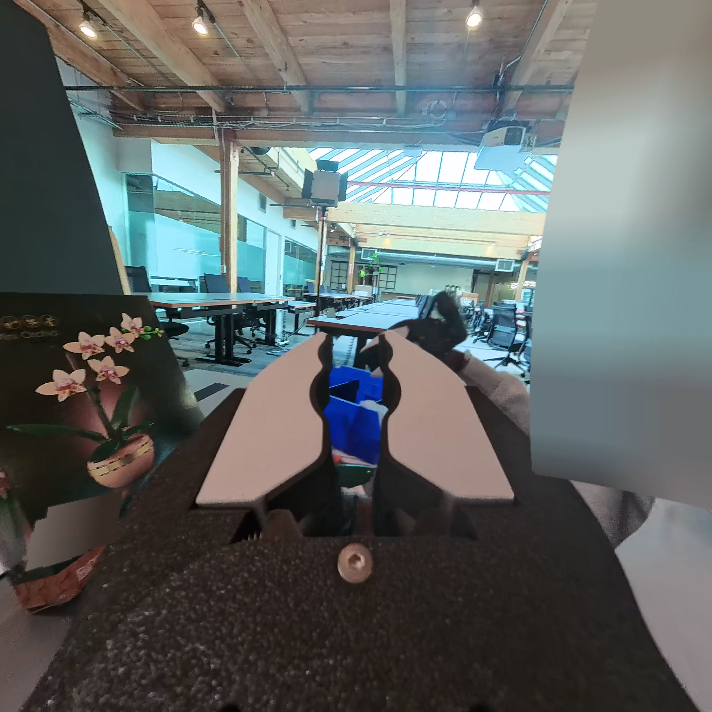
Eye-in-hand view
Tell me the distance from the viewpoint to the spot at pixel (x=169, y=170). Reply in plain English.
As far as I can tell, the spot at pixel (x=169, y=170) is 4941mm from the camera.

Estimate how far from the lens the spot at pixel (x=306, y=421) is. Reply in plain English.
As far as I can tell, the spot at pixel (x=306, y=421) is 82mm from the camera.

the depth at the spot at pixel (x=124, y=312)? Reply in plain English.
The depth at the spot at pixel (x=124, y=312) is 357mm.

In this picture, how far from the camera is the spot at pixel (x=6, y=349)? Reply in plain English.
The camera is separated from the spot at pixel (x=6, y=349) by 252mm.

How long would a straight line from the spot at pixel (x=129, y=22) to the spot at pixel (x=67, y=109) be? Reply in plain English.
The spot at pixel (x=129, y=22) and the spot at pixel (x=67, y=109) sit about 3994mm from each other.

What is the true 3D distance from the spot at pixel (x=306, y=421) to the spot at pixel (x=6, y=349)? Reply in plain English.
The Euclidean distance from the spot at pixel (x=306, y=421) to the spot at pixel (x=6, y=349) measures 329mm.

For the spot at pixel (x=67, y=109) and the spot at pixel (x=129, y=22), whose distance to the camera is larger? Reply in plain English.
From the camera's viewpoint, the farther of the spot at pixel (x=67, y=109) and the spot at pixel (x=129, y=22) is the spot at pixel (x=129, y=22).

